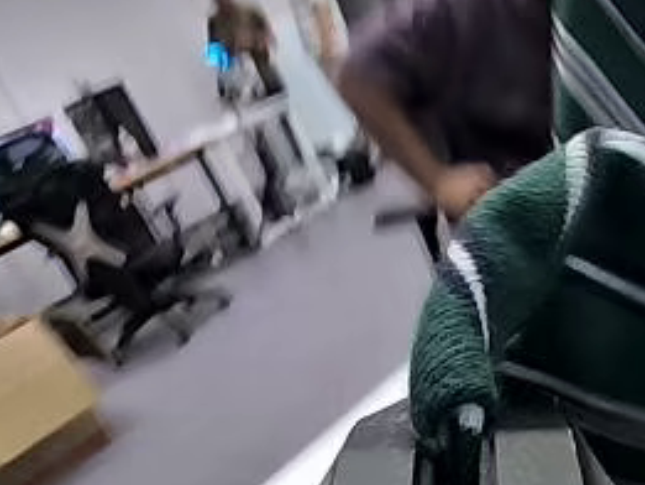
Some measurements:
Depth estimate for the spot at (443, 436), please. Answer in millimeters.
76 mm
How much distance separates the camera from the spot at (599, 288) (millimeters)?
101 mm
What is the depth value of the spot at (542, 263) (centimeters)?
9.7 cm
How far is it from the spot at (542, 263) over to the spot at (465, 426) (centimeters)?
3.0 cm
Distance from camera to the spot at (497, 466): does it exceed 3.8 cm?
yes
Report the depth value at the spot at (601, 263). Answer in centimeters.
10.1 cm
